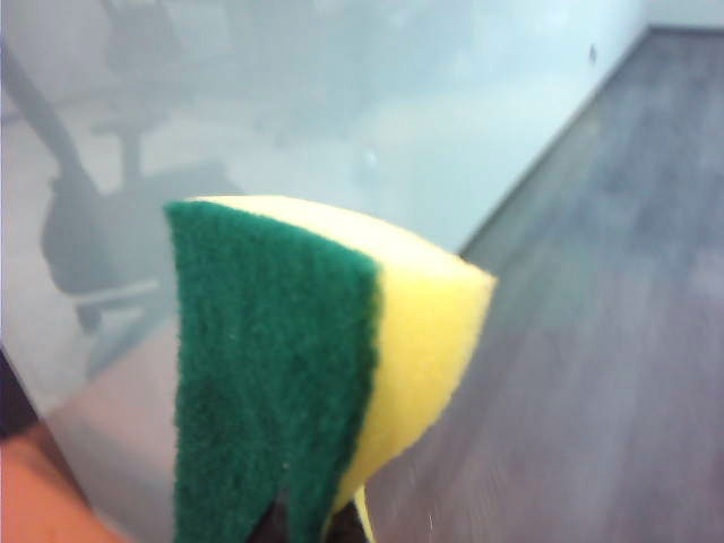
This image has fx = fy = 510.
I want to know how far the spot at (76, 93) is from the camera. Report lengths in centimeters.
54.8
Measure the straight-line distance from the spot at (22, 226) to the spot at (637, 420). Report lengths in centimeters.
131.9
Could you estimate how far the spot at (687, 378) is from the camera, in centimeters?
136.9
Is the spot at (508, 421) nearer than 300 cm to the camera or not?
yep
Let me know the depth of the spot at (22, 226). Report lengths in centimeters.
53.1
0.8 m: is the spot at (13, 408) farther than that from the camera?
nope
